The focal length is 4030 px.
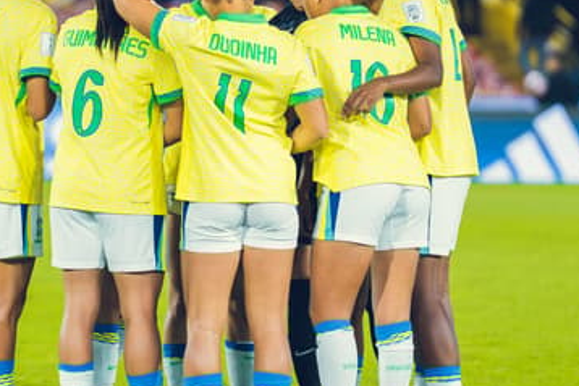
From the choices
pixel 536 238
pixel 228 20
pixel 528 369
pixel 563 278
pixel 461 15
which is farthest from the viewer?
pixel 461 15

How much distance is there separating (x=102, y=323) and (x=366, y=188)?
1.70 meters

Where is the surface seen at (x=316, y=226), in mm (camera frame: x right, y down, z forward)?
(95, 121, 14312)

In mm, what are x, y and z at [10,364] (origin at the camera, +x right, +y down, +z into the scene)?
(-1031, 634, 14877)

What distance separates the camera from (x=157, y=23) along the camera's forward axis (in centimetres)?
1385

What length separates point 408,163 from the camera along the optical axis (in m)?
14.3

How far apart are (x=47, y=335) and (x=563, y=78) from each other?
93.4ft

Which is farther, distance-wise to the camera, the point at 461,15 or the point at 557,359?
the point at 461,15

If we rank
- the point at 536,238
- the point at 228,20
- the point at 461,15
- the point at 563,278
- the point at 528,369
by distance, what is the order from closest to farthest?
the point at 228,20
the point at 528,369
the point at 563,278
the point at 536,238
the point at 461,15

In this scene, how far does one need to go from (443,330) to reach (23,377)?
4959 mm

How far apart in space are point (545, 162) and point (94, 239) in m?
33.8

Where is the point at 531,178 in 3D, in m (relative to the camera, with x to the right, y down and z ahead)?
(2.88, -0.17, 48.08)

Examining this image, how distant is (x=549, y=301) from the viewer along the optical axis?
2588 cm

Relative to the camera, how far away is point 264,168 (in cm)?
1395

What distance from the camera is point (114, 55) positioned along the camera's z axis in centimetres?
1422

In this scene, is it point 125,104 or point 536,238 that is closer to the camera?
point 125,104

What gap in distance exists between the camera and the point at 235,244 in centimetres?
1406

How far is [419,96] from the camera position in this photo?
14453mm

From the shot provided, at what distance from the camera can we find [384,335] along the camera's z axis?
1430cm

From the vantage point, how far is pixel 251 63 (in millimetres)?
13800

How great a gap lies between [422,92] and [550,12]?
48450 mm

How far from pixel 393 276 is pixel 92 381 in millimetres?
1483

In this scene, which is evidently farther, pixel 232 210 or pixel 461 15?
pixel 461 15
